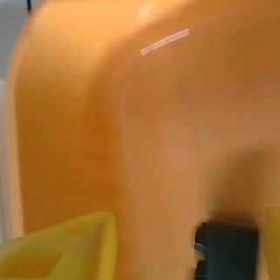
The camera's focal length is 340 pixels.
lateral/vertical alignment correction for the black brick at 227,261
2 cm right; 4 cm down
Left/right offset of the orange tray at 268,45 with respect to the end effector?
4 cm right
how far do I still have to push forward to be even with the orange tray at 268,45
10 cm
